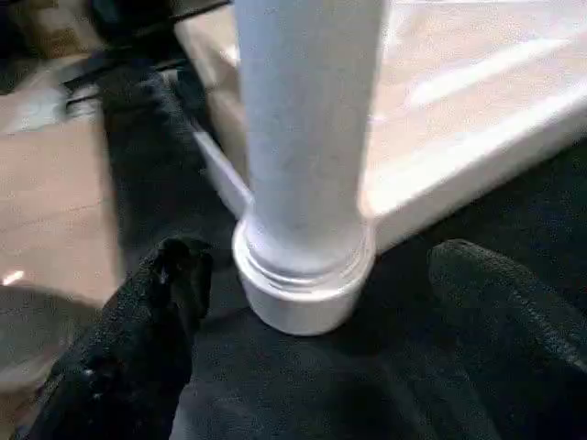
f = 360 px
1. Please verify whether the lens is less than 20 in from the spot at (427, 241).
yes
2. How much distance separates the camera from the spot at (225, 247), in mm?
189 mm
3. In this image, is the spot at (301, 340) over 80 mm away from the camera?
yes
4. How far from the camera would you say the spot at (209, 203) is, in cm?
20.9 cm
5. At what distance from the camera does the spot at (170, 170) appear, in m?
0.228 m
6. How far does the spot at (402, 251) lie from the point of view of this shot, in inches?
7.5 in
